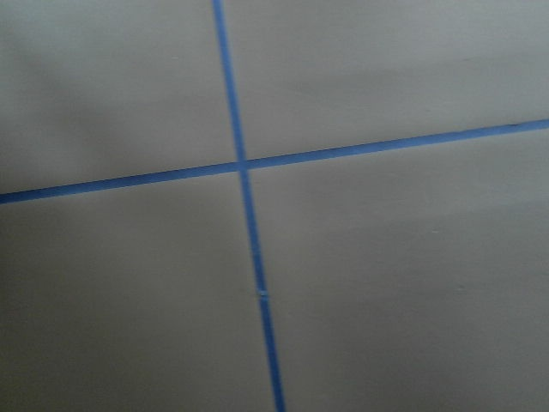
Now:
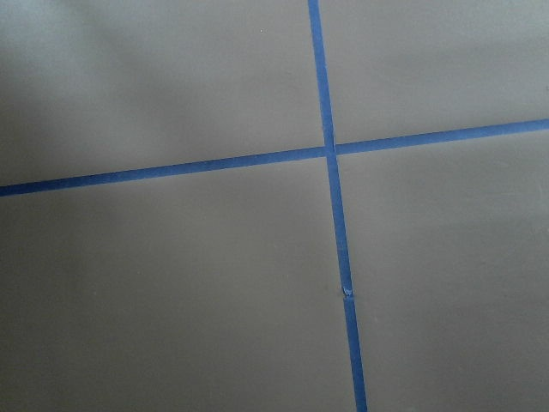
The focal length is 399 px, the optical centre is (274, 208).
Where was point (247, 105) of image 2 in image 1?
[165, 125]
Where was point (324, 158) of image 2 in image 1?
[237, 172]
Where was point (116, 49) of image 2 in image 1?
[39, 74]
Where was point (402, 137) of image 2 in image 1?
[306, 153]
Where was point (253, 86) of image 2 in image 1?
[170, 108]
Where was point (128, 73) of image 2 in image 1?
[51, 96]
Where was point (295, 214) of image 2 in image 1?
[212, 223]
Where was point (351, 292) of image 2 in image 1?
[265, 292]
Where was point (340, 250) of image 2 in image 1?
[254, 255]
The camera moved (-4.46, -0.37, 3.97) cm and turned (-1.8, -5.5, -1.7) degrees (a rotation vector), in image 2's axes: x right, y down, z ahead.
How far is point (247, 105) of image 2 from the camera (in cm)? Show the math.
In image 1: (165, 125)
Lens distortion: small
With the camera's turn undone = (165, 125) rotated by (1.8, 5.5, 1.7) degrees = (207, 111)
Shift in x = 207 − 247 = -40 px
Pixels from centre = 207 − 274 = -67 px
Depth = (focal length × move right − pixels from centre × move ahead) / shift = (399 × (-4.46) − (-67) × 3.97) / (-40) = (-1779.54 − (-265.99)) / (-40) = -1513.55 / (-40) = 37.8 cm
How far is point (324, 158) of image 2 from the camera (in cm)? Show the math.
In image 1: (237, 172)
Lens distortion: small
With the camera's turn undone = (237, 172) rotated by (1.8, 5.5, 1.7) degrees = (277, 159)
Shift in x = 277 − 324 = -47 px
Pixels from centre = 277 − 274 = 3 px
Depth = (focal length × move right − pixels from centre × move ahead) / shift = (399 × (-4.46) − 3 × 3.97) / (-47) = (-1779.54 − 11.91) / (-47) = -1791.45 / (-47) = 38.1 cm
